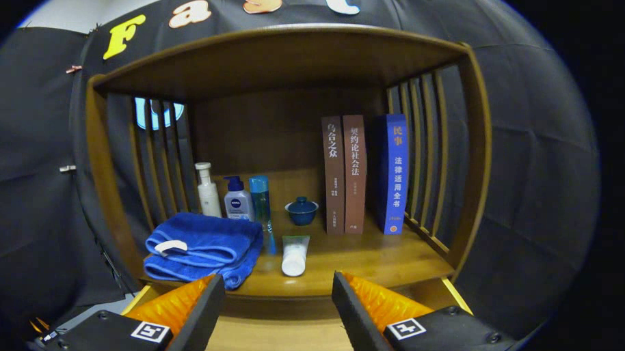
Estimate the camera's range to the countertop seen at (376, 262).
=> 33.4 cm
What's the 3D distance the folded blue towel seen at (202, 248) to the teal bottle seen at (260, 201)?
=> 18.7 cm
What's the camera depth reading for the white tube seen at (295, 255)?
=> 32.9 cm
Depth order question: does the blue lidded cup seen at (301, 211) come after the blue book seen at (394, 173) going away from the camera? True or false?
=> True
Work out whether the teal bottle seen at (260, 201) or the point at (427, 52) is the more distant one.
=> The teal bottle seen at (260, 201)
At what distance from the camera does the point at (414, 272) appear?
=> 29.1 cm
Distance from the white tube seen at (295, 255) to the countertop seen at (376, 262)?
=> 13.6 cm
